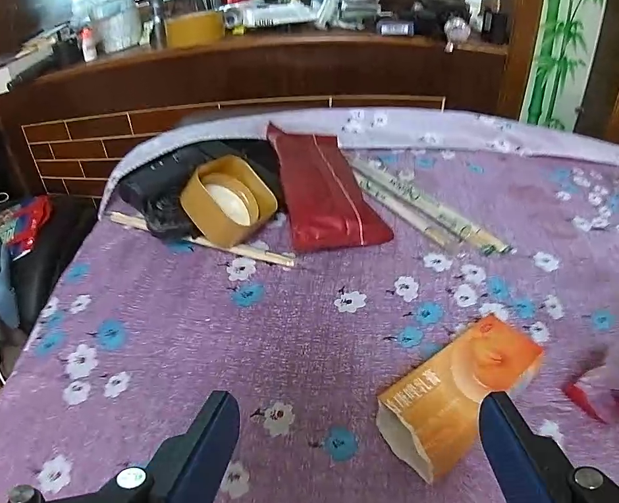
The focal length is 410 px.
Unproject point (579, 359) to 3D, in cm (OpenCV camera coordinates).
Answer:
(18.6, 7.2, 22.6)

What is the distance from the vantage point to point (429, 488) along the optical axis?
7.00 inches

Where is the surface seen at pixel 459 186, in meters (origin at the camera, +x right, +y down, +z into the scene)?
(0.152, -0.069, 0.390)

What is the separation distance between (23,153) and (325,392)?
41.11 inches

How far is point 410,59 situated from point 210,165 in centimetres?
44.6

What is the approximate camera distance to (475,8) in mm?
591

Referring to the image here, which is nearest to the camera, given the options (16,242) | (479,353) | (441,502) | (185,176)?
(441,502)

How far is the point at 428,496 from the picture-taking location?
17.5 centimetres

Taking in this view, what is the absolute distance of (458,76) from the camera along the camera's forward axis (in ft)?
1.994

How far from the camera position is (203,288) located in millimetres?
295

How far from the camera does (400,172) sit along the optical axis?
40.8 cm

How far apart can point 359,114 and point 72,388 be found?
1.381 feet

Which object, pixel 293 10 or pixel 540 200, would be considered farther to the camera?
pixel 293 10

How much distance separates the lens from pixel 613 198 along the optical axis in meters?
0.382

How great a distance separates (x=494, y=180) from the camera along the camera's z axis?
0.403 m

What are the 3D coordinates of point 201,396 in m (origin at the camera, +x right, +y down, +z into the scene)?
(-0.067, 0.086, 0.227)

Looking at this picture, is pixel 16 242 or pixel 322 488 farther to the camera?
pixel 16 242

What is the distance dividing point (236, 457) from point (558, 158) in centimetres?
50.7

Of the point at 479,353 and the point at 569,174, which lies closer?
the point at 479,353

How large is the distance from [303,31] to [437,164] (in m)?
0.368

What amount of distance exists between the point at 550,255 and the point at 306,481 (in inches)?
10.80

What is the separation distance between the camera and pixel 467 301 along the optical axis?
0.276 m

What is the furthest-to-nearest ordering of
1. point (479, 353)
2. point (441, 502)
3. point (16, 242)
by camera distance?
1. point (16, 242)
2. point (479, 353)
3. point (441, 502)
